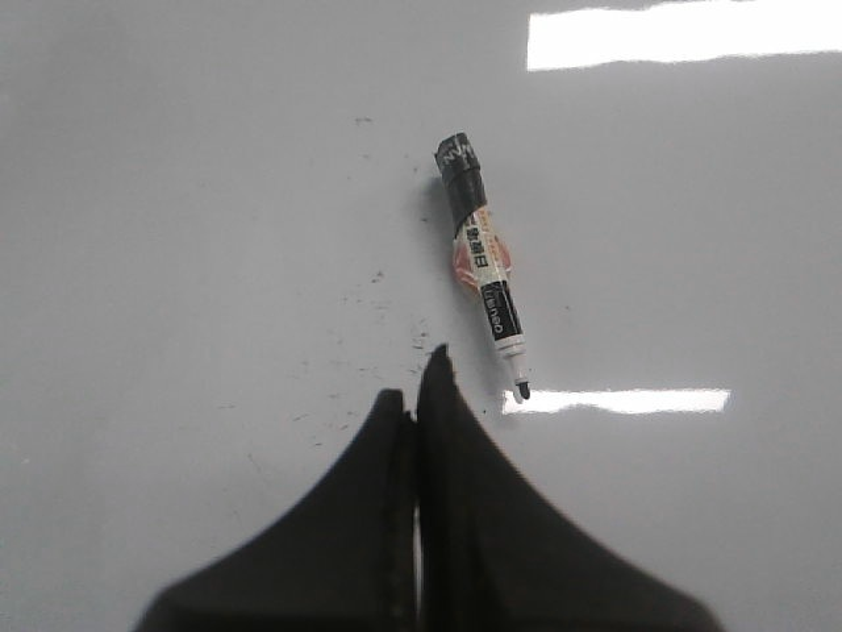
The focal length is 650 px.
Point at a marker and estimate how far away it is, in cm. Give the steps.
Pixel: (480, 253)
Edge pixels: (442, 141), (526, 398)
Span in pixels = √((526 − 442)² + (398 − 141)²) = 270 px
Real span ≈ 13.5 cm
Depth = focal length × real span ÷ span in pixels = 650 × 13.5 ÷ 270 = 32.5 cm
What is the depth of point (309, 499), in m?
0.080
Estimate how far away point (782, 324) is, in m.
0.329
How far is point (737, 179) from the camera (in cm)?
34.6
